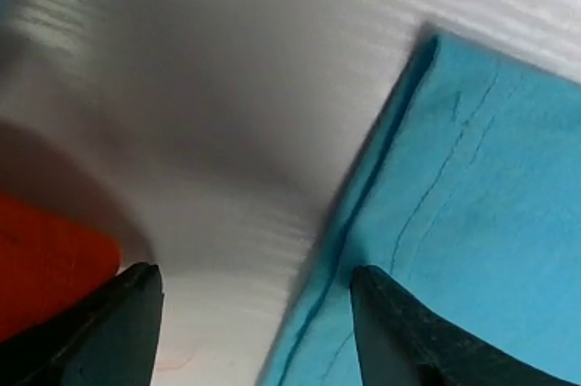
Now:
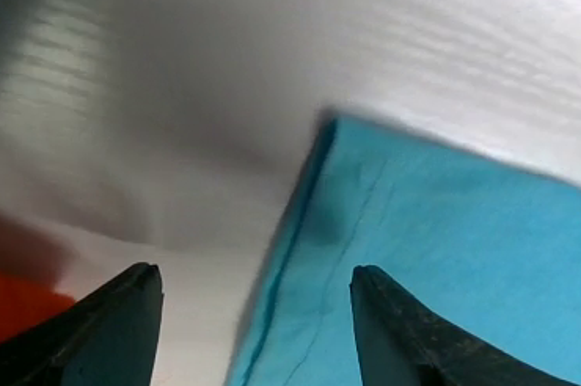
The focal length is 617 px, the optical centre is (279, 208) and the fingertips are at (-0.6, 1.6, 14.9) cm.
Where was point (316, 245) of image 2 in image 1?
[396, 187]
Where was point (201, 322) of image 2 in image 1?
[255, 273]
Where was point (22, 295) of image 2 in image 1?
[58, 234]
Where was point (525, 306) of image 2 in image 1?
out of view
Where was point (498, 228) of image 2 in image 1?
out of view
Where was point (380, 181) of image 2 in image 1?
[479, 114]
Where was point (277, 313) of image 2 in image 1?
[342, 264]
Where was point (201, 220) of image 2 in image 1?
[267, 154]
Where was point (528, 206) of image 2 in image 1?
out of view
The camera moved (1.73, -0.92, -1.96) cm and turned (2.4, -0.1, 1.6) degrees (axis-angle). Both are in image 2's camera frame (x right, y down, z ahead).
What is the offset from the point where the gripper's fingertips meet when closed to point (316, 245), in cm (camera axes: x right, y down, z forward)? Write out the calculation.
In image 1: (396, 187)
Lens distortion: small
Without the rotation = (396, 187) rotated by (-2.4, 0.1, -1.6) degrees = (397, 210)
Shift in x = 397 − 316 = 81 px
Pixels from centre = 397 − 279 = 118 px
Depth = (focal length × move right − pixels from centre × move ahead) ÷ shift = (617 × 1.73 − 118 × (-1.96)) ÷ 81 = (1067.41 − (-231.28)) ÷ 81 = 1298.69 ÷ 81 = 16.0 cm
Right of the camera = (x − centre x) × depth ÷ focal length = (316 − 279) × 16.0 ÷ 617 = 1.0 cm
Down from the camera = (y − centre y) × depth ÷ focal length = (245 − 208) × 16.0 ÷ 617 = 1.0 cm
Offset = (right, down, depth) − fingertips = (1.0, 1.0, 16.0) − (-0.6, 1.6, 14.9) = (1.6, -0.6, 1.1) cm
If I closed now, would that point be between the fingertips? maybe
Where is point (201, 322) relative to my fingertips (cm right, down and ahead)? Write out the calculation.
In image 1: (255, 273)
Lens distortion: small
Without the rotation = (255, 273) rotated by (-2.4, 0.1, -1.6) degrees = (258, 300)
Shift in x = 258 − 201 = 57 px
Pixels from centre = 258 − 279 = -21 px
Depth = (focal length × move right − pixels from centre × move ahead) ÷ shift = (617 × 1.73 − (-21) × (-1.96)) ÷ 57 = (1067.41 − 41.16) ÷ 57 = 1026.25 ÷ 57 = 18.0 cm
Right of the camera = (x − centre x) × depth ÷ focal length = (201 − 279) × 18.0 ÷ 617 = -2.3 cm
Down from the camera = (y − centre y) × depth ÷ focal length = (322 − 208) × 18.0 ÷ 617 = 3.3 cm
Offset = (right, down, depth) − fingertips = (-2.3, 3.3, 18.0) − (-0.6, 1.6, 14.9) = (-1.7, 1.7, 3.1) cm
If I closed now, would that point be between the fingertips? no
